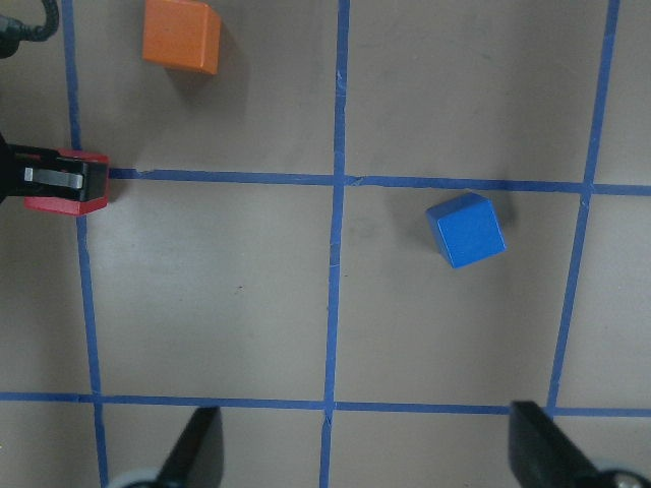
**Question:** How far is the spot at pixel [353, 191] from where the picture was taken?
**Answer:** Looks like 45.0 centimeters.

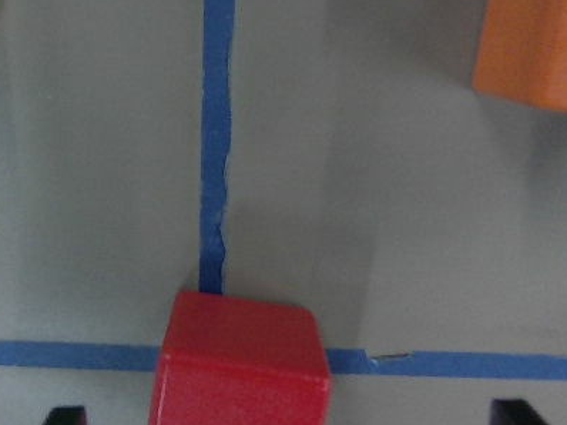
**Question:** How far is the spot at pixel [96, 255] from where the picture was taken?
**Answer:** Looks like 22.5 centimeters.

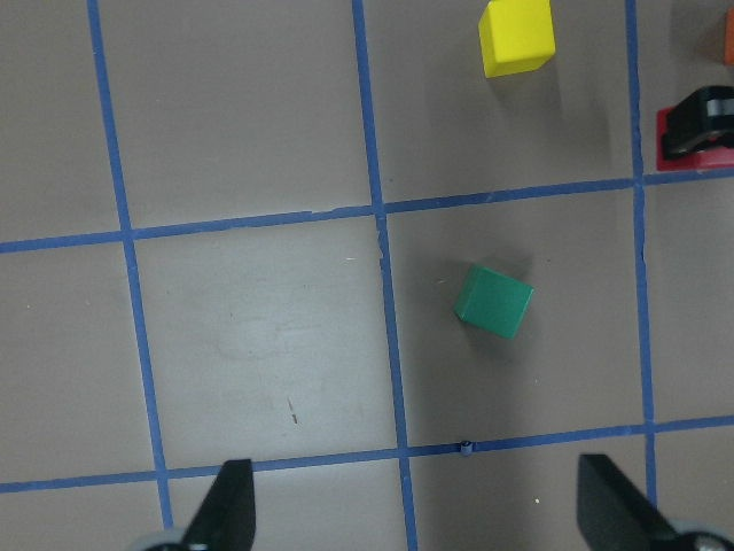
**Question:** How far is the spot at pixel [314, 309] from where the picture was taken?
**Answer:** Looks like 50.5 centimeters.

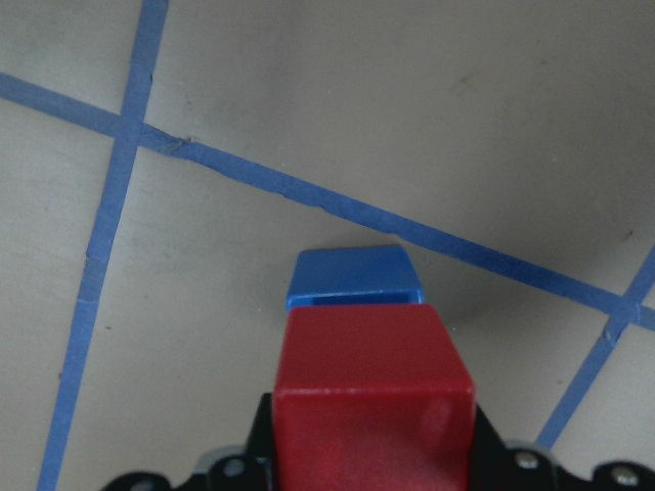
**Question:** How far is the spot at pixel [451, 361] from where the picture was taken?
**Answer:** Looks like 12.8 centimeters.

